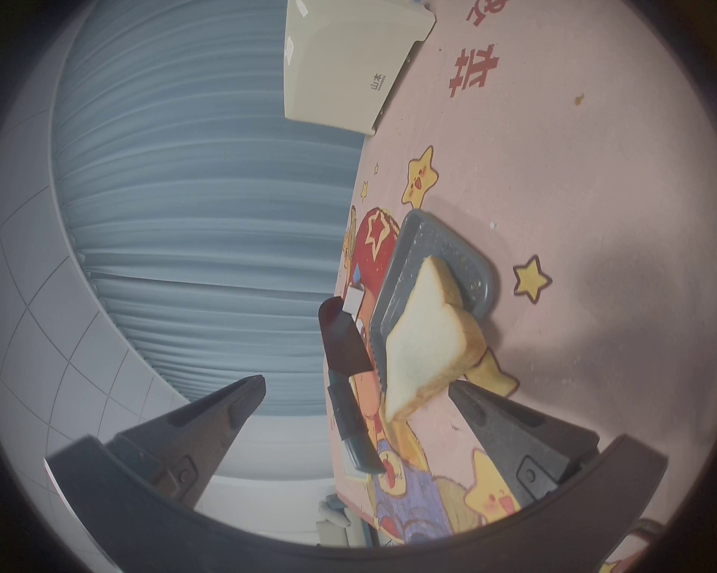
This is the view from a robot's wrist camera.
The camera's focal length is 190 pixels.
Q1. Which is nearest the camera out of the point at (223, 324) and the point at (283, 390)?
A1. the point at (223, 324)

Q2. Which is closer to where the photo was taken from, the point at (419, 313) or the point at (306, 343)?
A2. the point at (419, 313)

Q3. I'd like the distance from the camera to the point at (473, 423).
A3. 70 mm

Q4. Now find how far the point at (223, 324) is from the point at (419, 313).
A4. 1578 mm

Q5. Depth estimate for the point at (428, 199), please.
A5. 149 mm

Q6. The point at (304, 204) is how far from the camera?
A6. 862 mm

